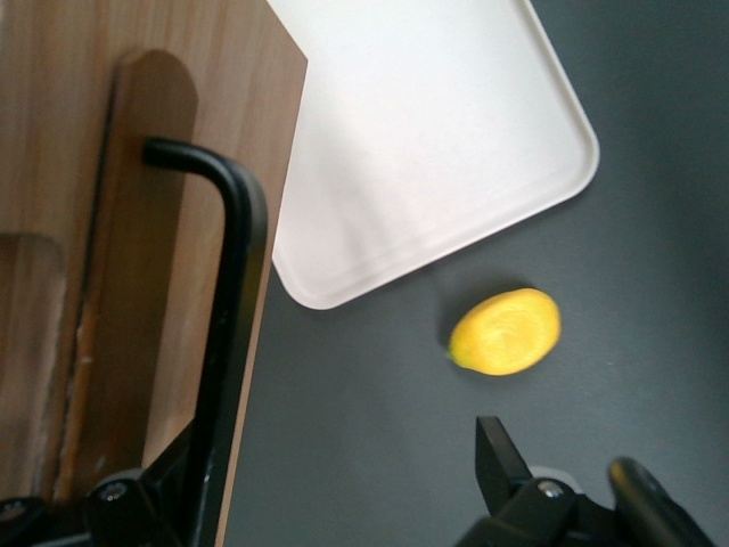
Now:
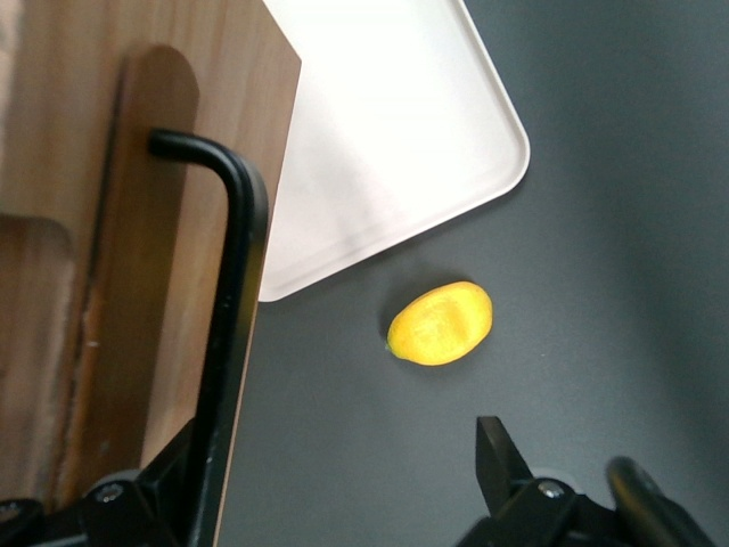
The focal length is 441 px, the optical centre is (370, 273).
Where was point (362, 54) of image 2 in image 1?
[420, 53]
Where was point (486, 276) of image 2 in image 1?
[552, 283]
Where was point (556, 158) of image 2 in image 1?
[625, 160]
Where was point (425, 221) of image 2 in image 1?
[486, 226]
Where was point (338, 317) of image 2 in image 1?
[395, 324]
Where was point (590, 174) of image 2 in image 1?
[662, 176]
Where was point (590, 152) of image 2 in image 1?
[663, 152]
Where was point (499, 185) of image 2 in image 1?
[564, 188]
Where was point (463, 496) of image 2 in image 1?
hidden
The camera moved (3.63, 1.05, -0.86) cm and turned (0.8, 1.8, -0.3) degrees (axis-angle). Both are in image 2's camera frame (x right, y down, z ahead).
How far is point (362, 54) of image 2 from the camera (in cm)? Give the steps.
In image 1: (420, 53)
Lens distortion: small
Without the rotation = (420, 53) rotated by (-0.8, -1.8, 0.3) degrees = (407, 62)
Shift in x = 407 - 362 = 45 px
Pixels from centre = 407 - 370 = 37 px
Depth = (focal length · move right - pixels from centre · move ahead) / shift = (441 · 3.63 - 37 · (-0.86)) / 45 = (1600.83 - (-31.82)) / 45 = 1632.65 / 45 = 36.3 cm
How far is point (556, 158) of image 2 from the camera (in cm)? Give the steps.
In image 1: (625, 160)
Lens distortion: small
Without the rotation = (625, 160) rotated by (-0.8, -1.8, 0.3) degrees = (607, 170)
Shift in x = 607 - 556 = 51 px
Pixels from centre = 607 - 370 = 237 px
Depth = (focal length · move right - pixels from centre · move ahead) / shift = (441 · 3.63 - 237 · (-0.86)) / 51 = (1600.83 - (-203.82)) / 51 = 1804.65 / 51 = 35.4 cm
